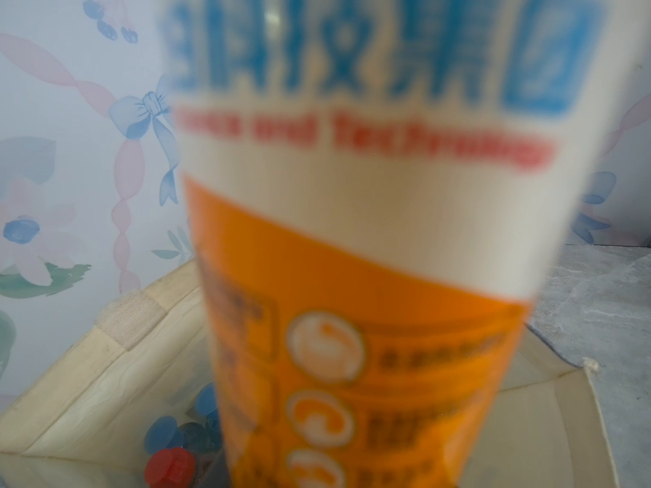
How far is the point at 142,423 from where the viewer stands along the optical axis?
247 millimetres

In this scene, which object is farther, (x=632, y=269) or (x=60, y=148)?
(x=632, y=269)

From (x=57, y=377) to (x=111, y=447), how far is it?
8.0 centimetres

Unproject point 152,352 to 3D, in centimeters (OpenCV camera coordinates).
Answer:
(-14.7, 8.6, 23.1)

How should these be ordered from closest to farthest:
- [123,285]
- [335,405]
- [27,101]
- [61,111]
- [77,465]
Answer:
[335,405], [77,465], [27,101], [61,111], [123,285]

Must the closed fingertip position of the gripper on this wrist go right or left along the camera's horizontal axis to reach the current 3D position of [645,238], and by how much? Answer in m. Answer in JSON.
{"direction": "right", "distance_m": 0.611}

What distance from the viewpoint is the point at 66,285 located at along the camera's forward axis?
1.184 ft

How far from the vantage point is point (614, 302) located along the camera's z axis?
1.305 ft

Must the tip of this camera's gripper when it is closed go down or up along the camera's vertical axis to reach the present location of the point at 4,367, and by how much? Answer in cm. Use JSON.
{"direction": "down", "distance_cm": 8.2}

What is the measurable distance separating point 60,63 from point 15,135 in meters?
0.103

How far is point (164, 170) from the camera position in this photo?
469 millimetres

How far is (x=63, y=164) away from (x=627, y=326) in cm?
78.0

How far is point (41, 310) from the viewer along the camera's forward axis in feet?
1.119

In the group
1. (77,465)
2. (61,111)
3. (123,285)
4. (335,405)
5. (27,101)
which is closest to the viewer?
(335,405)

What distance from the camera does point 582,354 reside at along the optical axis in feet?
1.176

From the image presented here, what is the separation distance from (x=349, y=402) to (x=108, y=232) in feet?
1.481

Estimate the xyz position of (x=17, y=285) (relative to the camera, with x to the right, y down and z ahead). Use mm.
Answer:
(-365, 46, 323)

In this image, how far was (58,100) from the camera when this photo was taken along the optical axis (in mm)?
350

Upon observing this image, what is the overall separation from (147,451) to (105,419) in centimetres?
7.3

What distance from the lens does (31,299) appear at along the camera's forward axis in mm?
333

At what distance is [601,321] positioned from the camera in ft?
1.255

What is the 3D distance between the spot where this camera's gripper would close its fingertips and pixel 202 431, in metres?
0.247

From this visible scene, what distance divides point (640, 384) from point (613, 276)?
17.2 centimetres

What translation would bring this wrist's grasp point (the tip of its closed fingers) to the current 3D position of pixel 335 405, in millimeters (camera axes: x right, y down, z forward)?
(3, 1, 1)

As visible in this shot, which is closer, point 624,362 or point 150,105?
point 624,362

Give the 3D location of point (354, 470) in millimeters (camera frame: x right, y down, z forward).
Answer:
(6, 48, 61)

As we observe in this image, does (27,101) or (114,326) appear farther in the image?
(27,101)
